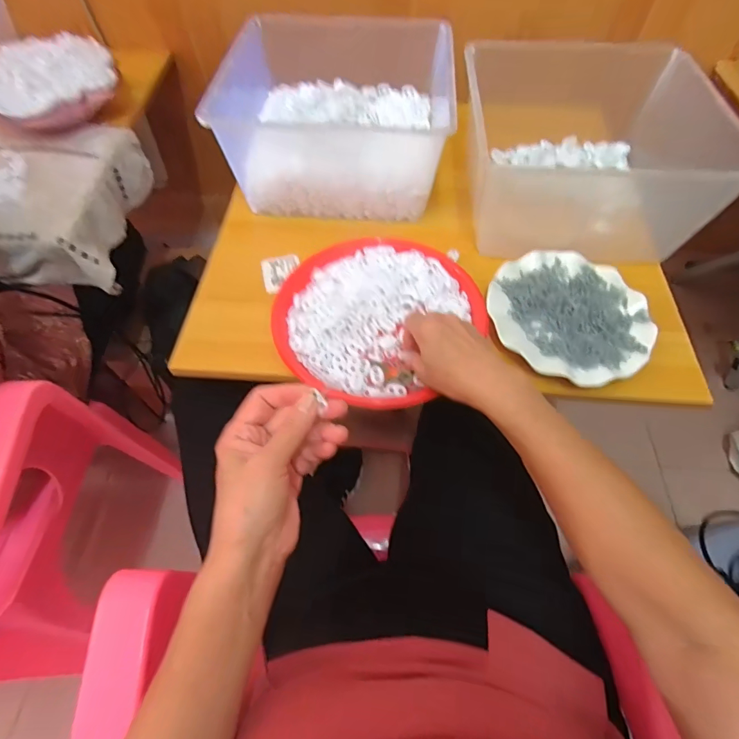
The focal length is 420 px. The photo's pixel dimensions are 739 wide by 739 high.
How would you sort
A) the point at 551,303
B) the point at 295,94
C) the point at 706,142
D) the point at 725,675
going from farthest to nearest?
1. the point at 295,94
2. the point at 706,142
3. the point at 551,303
4. the point at 725,675

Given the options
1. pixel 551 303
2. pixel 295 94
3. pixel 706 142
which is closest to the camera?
pixel 551 303

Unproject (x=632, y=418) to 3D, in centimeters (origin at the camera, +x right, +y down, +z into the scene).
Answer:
(56.9, 10.5, 91.7)

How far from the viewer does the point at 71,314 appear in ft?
2.062

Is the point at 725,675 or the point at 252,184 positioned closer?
the point at 725,675

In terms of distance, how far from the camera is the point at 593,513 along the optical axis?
301mm

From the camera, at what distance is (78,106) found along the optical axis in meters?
0.649

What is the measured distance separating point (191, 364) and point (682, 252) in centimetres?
120.7

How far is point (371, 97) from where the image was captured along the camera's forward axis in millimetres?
664

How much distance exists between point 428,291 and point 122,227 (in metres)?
0.517

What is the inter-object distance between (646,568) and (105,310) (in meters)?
0.751

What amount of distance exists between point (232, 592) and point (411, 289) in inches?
14.61

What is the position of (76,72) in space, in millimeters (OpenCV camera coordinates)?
(-461, -468, 668)

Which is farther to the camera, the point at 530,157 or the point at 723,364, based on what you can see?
the point at 723,364

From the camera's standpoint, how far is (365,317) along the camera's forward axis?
496mm

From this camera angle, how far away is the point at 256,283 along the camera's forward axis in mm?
582

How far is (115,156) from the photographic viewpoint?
0.683 meters

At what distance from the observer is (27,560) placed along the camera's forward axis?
54.9 cm

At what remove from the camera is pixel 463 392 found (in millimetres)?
364

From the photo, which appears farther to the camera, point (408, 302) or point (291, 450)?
point (408, 302)

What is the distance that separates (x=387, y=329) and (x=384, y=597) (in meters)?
0.301

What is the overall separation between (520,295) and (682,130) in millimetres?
352

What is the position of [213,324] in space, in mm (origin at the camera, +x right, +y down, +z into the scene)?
(-194, -56, 527)
